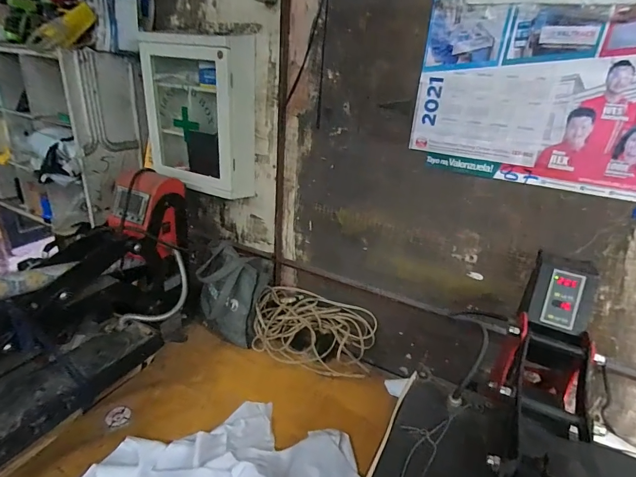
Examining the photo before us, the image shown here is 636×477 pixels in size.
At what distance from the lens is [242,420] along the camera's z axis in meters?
0.85

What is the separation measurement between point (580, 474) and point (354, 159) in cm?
72.4

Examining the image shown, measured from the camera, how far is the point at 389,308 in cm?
101.8

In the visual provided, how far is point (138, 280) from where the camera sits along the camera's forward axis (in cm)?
105.3

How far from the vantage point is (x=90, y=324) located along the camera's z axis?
92.9 cm

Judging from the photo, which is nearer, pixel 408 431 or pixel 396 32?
pixel 408 431

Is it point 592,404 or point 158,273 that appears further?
point 158,273

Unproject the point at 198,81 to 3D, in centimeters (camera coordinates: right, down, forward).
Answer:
(-31.2, -41.0, 93.5)

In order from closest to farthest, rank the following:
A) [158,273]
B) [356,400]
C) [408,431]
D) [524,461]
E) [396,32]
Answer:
[524,461]
[408,431]
[396,32]
[356,400]
[158,273]

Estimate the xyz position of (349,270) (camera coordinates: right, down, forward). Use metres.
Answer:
(0.092, 0.092, 1.047)

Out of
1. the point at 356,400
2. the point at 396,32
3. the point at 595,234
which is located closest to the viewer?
the point at 595,234

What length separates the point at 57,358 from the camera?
0.81 meters

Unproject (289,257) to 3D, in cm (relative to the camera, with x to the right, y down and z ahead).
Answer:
(-8.8, 5.9, 110.6)

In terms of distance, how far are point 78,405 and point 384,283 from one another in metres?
0.76

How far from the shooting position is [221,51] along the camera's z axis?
834mm

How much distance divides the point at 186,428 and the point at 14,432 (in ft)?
1.12

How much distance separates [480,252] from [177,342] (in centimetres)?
88.7

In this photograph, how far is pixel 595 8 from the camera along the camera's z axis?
62.1 centimetres

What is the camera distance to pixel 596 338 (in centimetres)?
77.9

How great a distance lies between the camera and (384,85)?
2.765ft

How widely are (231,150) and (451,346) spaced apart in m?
0.78

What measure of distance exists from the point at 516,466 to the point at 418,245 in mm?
540
